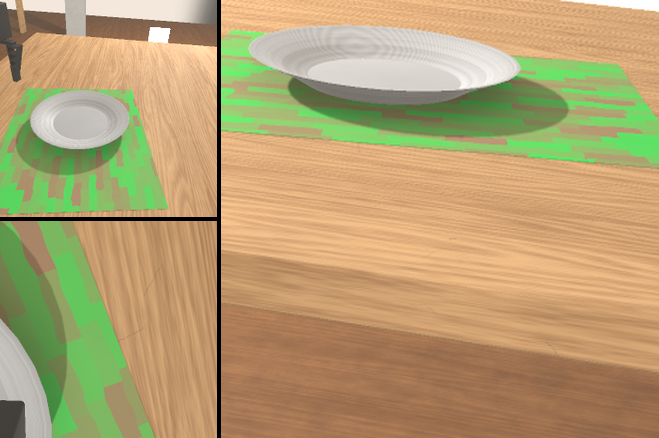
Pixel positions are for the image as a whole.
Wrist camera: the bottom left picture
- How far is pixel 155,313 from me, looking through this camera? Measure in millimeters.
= 229
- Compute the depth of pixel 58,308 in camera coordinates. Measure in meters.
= 0.223
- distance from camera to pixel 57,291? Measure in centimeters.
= 22.1
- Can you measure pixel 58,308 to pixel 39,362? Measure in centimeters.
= 3.8
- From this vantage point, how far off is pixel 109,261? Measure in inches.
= 8.6
